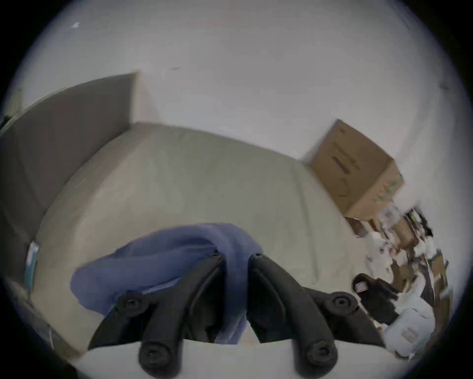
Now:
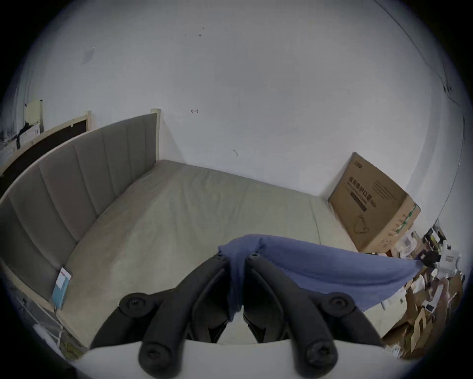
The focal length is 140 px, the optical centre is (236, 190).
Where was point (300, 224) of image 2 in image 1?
[280, 181]
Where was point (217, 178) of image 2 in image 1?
[192, 137]
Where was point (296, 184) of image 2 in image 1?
[277, 146]
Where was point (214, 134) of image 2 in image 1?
[190, 93]
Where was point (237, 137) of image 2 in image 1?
[213, 95]
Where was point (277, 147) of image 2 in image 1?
[256, 106]
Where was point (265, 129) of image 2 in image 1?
[244, 86]
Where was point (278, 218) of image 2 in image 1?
[256, 174]
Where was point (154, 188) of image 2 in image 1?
[125, 148]
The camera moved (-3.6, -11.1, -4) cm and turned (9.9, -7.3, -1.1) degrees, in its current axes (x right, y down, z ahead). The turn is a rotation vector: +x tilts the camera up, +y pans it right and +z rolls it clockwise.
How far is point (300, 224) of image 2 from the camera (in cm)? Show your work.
Same point in image 1: (280, 181)
Lens distortion: too large to triangulate
Depth by eye: about 74.0 cm
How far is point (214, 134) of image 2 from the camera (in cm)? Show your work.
Same point in image 1: (190, 93)
Lens distortion: too large to triangulate
Depth by eye: about 88.7 cm
